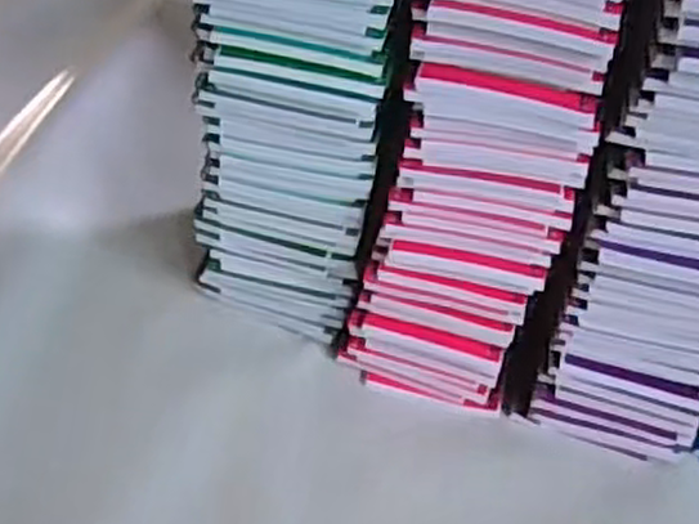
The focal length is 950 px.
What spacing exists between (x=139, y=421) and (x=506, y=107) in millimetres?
268

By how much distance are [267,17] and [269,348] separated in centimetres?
23.0

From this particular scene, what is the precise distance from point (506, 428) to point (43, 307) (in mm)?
289

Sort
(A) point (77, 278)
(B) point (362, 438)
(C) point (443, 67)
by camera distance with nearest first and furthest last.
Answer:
(C) point (443, 67) < (B) point (362, 438) < (A) point (77, 278)

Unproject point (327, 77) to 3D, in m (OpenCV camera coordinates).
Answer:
(-0.011, -0.087, 0.446)

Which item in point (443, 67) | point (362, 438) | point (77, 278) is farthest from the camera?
point (77, 278)

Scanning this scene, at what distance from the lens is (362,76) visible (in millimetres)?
438

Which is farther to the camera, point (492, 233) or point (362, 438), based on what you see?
point (362, 438)

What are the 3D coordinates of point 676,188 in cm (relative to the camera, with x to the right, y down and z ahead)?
(15.4, -3.5, 44.7)

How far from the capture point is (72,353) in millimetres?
556

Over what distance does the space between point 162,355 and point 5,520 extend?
0.135 m

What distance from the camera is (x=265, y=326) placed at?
0.596 meters

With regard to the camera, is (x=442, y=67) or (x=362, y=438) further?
(x=362, y=438)

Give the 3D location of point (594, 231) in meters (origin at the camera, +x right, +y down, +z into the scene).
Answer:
(0.121, -0.016, 0.471)

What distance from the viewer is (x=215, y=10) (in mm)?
427

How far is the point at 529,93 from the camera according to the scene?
0.429 meters

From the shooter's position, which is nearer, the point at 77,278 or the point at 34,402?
the point at 34,402

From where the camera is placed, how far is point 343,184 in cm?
50.1

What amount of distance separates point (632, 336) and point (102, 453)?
0.293 metres

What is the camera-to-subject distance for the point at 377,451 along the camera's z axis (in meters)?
0.545

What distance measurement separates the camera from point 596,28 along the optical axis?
15.92 inches

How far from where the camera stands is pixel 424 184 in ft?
1.559
